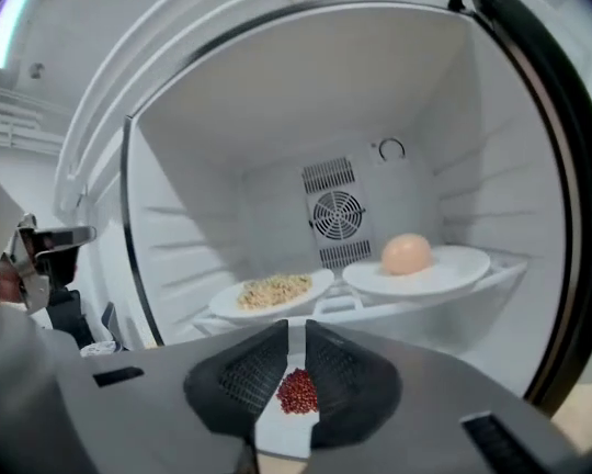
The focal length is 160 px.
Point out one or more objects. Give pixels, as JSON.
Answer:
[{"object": "shelf", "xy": [498, 279]}]

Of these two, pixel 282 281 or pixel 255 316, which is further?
pixel 282 281

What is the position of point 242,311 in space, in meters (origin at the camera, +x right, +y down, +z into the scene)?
(-0.049, 0.068, 0.142)

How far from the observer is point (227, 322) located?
0.143 m

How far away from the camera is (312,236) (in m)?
0.294

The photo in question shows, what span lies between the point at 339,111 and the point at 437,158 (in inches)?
6.47

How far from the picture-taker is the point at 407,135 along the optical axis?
0.767 ft

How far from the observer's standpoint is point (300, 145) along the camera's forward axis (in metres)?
0.277

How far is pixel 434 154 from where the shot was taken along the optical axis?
0.194 meters

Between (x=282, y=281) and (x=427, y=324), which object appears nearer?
(x=282, y=281)

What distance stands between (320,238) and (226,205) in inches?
6.83

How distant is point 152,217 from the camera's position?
0.144 metres

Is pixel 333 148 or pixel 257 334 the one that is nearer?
pixel 257 334

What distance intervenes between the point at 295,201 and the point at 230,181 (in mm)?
130

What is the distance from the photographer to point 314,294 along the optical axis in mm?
149

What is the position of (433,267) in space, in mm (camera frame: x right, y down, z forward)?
(152, 33, 150)

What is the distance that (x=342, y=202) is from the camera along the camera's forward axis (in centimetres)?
27.3

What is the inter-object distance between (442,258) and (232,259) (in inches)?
11.94
